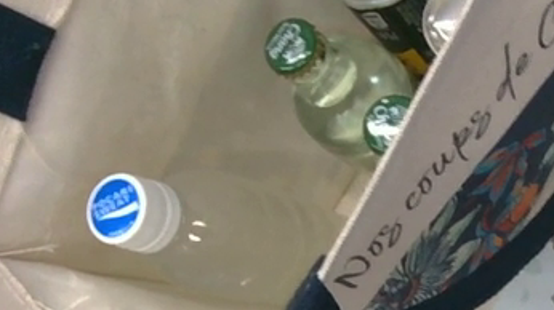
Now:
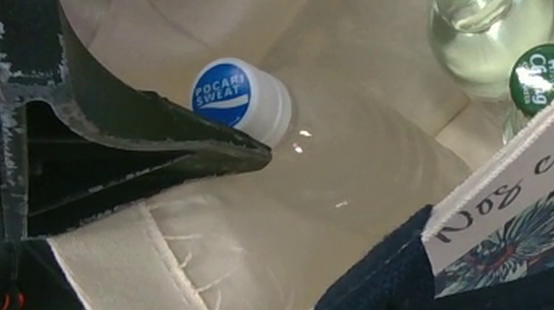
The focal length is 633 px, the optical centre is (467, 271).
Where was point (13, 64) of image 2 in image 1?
moved
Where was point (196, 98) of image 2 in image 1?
[93, 212]
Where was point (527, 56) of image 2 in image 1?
[371, 110]
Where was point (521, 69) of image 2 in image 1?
[369, 122]
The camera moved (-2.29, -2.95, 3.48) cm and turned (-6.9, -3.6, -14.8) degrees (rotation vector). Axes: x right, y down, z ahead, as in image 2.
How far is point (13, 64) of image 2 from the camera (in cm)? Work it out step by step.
In image 1: it moved, so can't triangulate
Depth ≈ 10.6 cm
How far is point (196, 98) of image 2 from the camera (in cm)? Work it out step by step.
In image 1: (93, 212)
Lens distortion: small
Without the rotation = (93, 212) rotated by (6.9, 3.6, 14.8) degrees = (172, 49)
Disparity in y = 49 − 98 = -49 px
Pixels from centre = 49 − 271 = -222 px
Depth = (focal length × move down − pixels from centre × move ahead) / disparity = (633 × (-2.95) − (-222) × 3.48) / (-49) = (-1867.35 − (-772.56)) / (-49) = -1094.79 / (-49) = 22.3 cm
